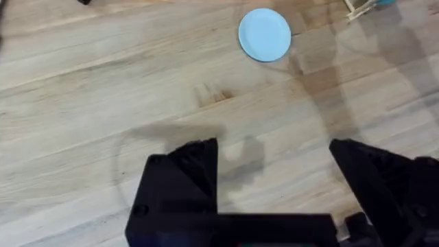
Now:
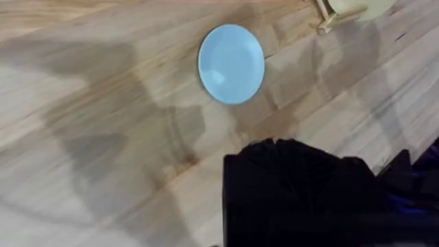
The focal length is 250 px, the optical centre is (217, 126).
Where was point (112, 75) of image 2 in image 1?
[183, 31]
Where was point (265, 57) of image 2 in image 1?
[293, 34]
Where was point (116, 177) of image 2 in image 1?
[175, 92]
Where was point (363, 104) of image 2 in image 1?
[403, 89]
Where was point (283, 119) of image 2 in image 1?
[308, 83]
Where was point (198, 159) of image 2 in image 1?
[231, 96]
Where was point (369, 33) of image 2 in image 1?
[407, 26]
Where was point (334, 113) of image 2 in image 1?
[365, 89]
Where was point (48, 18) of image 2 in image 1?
out of view
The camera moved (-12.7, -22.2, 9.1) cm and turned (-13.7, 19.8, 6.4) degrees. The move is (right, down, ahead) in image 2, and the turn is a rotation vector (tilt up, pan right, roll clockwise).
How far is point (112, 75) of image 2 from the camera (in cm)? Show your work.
Match in image 1: (183, 31)
Lens distortion: small
With the camera's turn undone = (183, 31) rotated by (13.7, -19.8, -6.4) degrees = (55, -55)
Parallax in y = -55 - 75 = -130 px
Pixels from centre = -55 - 126 = -181 px
Depth = (focal length × move down - pixels from centre × move ahead) / parallax = (250 × (-22.2) - (-181) × 9.1) / (-130) = (-5550 - (-1647.1)) / (-130) = -3902.9 / (-130) = 30.0 cm
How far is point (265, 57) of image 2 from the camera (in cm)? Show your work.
Match in image 1: (293, 34)
Lens distortion: small
With the camera's turn undone = (293, 34) rotated by (13.7, -19.8, -6.4) degrees = (193, -41)
Parallax in y = -41 - 57 = -98 px
Pixels from centre = -41 - 126 = -167 px
Depth = (focal length × move down - pixels from centre × move ahead) / parallax = (250 × (-22.2) - (-167) × 9.1) / (-98) = (-5550 - (-1519.7)) / (-98) = -4030.3 / (-98) = 41.1 cm
